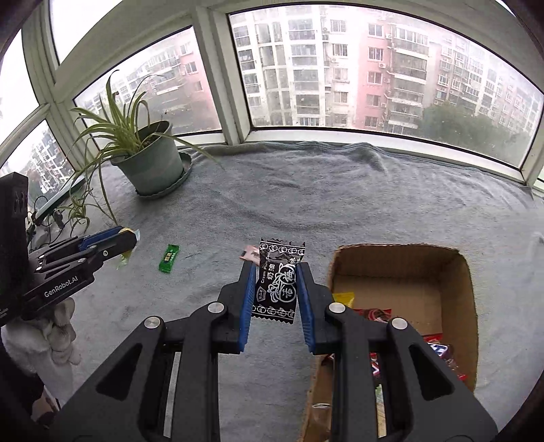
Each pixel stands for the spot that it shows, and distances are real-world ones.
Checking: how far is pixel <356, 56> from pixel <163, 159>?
0.428 m.

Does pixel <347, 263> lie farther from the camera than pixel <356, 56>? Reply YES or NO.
NO.

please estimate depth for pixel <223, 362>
0.194 m.

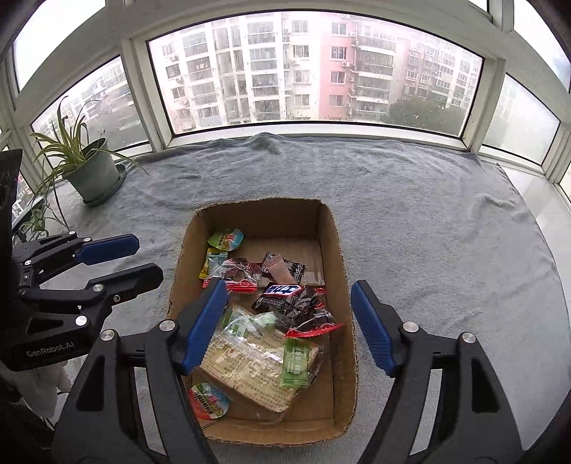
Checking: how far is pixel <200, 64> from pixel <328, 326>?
0.549 m.

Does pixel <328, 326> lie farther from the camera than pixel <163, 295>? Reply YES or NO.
NO.

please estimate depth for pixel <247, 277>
0.212 m.

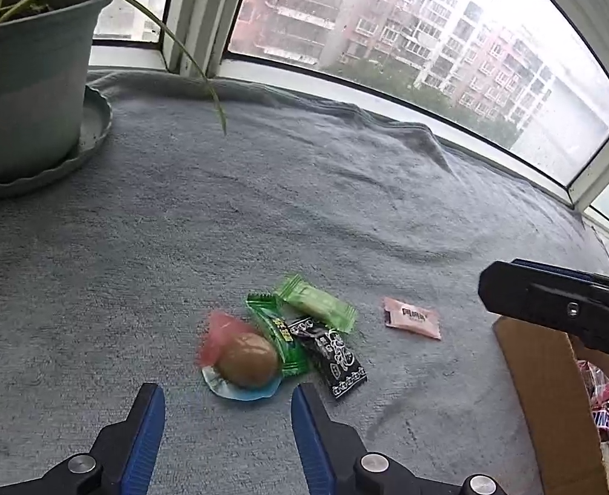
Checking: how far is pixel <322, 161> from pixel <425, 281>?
0.136 m.

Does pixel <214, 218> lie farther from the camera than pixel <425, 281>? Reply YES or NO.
NO.

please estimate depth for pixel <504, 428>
0.225 m.

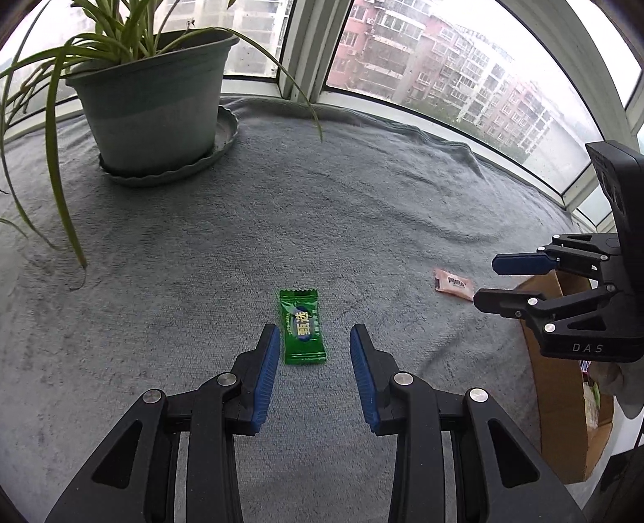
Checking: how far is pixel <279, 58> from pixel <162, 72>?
0.236 m.

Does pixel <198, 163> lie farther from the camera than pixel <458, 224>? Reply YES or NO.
NO.

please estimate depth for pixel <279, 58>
0.268 m.

